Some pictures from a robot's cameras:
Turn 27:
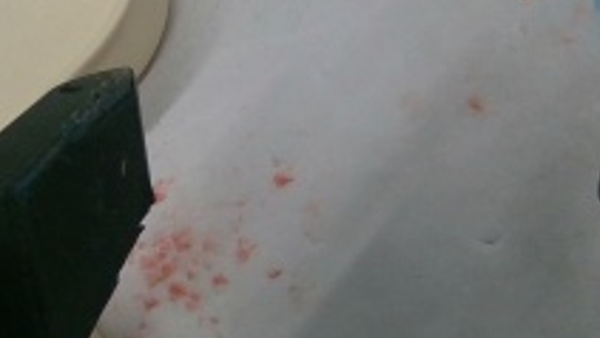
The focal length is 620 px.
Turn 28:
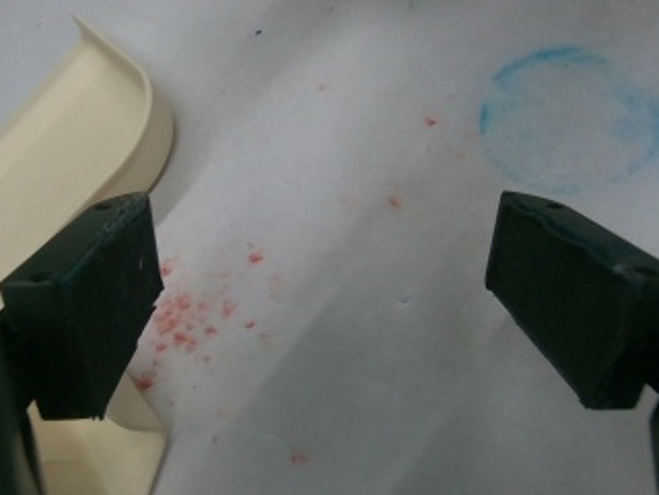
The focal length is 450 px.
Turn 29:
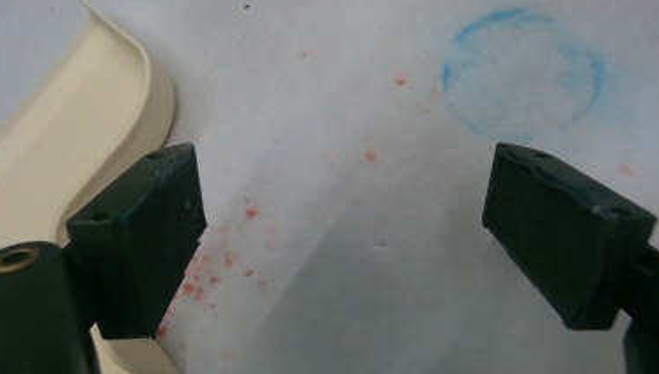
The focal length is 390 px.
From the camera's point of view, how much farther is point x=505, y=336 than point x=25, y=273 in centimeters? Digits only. 3.4
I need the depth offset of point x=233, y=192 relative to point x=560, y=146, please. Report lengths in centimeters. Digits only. 2.9
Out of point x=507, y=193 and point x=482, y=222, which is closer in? point x=507, y=193
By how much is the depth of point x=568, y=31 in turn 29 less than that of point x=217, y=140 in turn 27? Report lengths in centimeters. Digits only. 3.0
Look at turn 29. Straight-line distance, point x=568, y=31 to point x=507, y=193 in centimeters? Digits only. 7.1
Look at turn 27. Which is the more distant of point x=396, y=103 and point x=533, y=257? point x=396, y=103
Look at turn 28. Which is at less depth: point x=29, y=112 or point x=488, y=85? point x=488, y=85
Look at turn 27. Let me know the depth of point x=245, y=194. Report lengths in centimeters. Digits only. 14.3
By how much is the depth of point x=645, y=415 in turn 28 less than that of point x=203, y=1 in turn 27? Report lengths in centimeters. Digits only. 6.9
